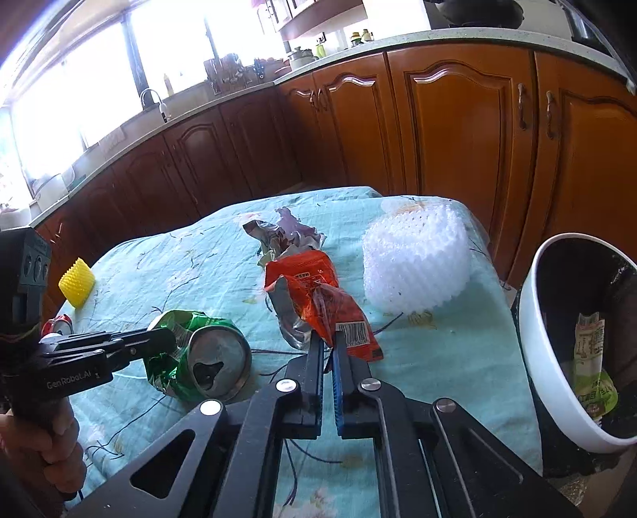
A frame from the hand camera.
Length of the straight line joining the orange snack wrapper near <318, 295> and point <254, 242>? Tell me briefly. Estimated: 0.194m.
If I'm looking through this camera, how far away is point <350, 175>? Answer in a sentence. It's 1.093m away.
